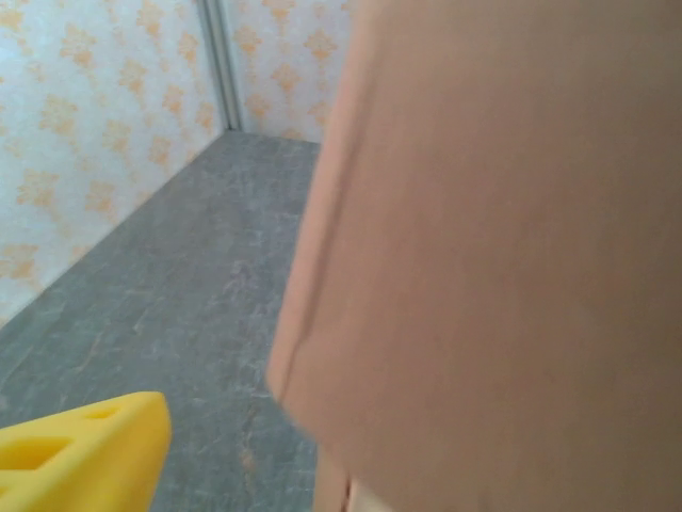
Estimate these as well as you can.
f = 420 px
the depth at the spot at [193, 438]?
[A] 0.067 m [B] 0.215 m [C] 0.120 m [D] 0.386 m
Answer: D
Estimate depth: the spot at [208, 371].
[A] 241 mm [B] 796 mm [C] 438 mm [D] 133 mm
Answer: C
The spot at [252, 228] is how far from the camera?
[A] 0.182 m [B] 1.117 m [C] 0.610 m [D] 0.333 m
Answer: C
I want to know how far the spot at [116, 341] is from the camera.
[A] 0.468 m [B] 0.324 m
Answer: A
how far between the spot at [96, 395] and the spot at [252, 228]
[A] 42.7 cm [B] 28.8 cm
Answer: B
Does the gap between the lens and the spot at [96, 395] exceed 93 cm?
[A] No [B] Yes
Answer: A
